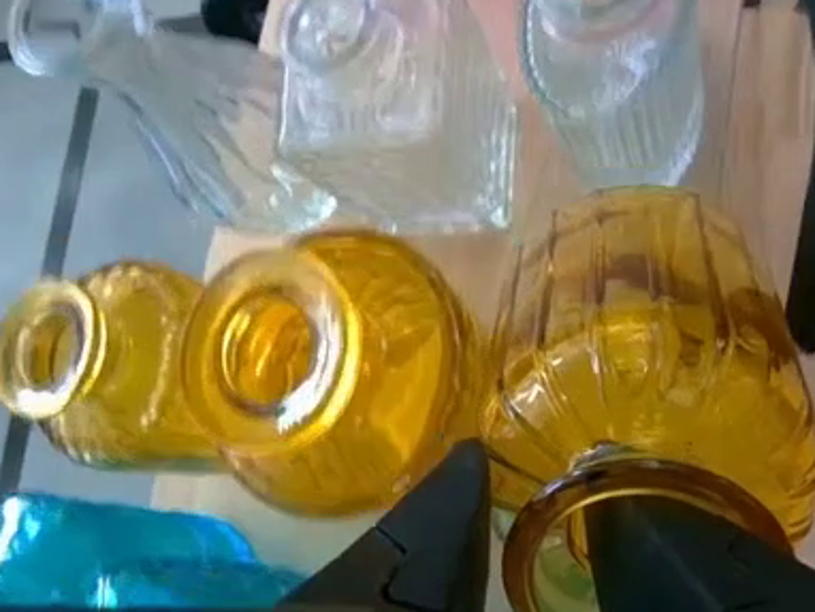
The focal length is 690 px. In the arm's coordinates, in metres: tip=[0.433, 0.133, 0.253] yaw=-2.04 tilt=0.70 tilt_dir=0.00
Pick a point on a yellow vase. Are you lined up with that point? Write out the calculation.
Yellow vase: at (333, 367)
Where the gripper would land if lowered vertically: (546, 473)
Offset right in the image ≈ -0.047 m
Offset up in the image ≈ 0.024 m
Image right, in the arm's axes = (cos(yaw), sin(yaw)) = (cos(-2.04), sin(-2.04)) = (-0.452, -0.892)
Image up, in the arm's axes = (-sin(yaw), cos(yaw)) = (0.892, -0.452)
Move = offset right × image right + offset up × image up = -0.047 × (-0.452, -0.892) + 0.024 × (0.892, -0.452) = (0.043, 0.031) m
Target = tip + move = (0.433, 0.133) + (0.043, 0.031) = (0.476, 0.164) m
Length of the move = √(0.043² + 0.031²) = 0.053 m
Lined up (within 0.02 m)? 0.053 ≥ 0.02, so no
